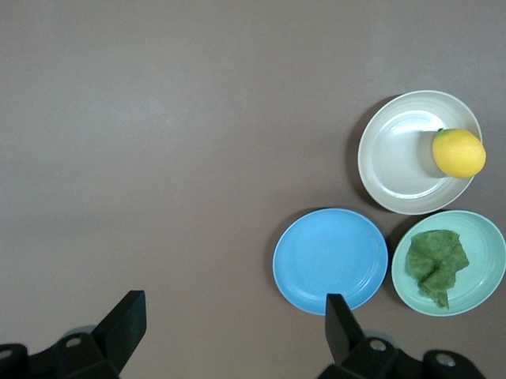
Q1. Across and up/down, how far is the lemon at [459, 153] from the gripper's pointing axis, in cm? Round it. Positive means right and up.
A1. +31, +10

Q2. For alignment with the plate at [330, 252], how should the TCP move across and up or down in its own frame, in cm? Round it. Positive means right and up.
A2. +14, -7

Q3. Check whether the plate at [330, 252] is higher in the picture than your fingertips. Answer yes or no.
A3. yes

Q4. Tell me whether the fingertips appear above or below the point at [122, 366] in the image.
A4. above

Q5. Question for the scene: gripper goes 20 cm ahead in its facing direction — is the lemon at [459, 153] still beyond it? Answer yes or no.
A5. yes

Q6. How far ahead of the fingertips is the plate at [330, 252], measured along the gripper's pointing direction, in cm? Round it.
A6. 37

